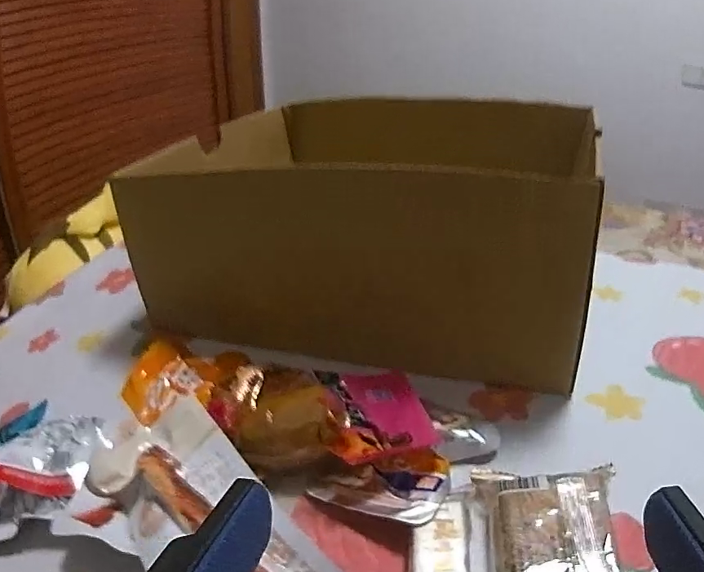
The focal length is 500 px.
Prompt: How far is the surface at (143, 84) from the surface at (613, 143)? In cm, please. Return JSON.
Response: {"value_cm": 172.6}

Prompt: How far is the surface at (387, 208) from the surface at (651, 131)? In cm, please. Return JSON.
Response: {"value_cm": 197.9}

Prompt: How far is the surface at (115, 106) from the surface at (77, 193)? In cm, please. Return JSON.
Response: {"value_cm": 21.3}

Prompt: distance from camera to the surface at (143, 84)? In cm, please. Return JSON.
Response: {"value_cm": 106.5}

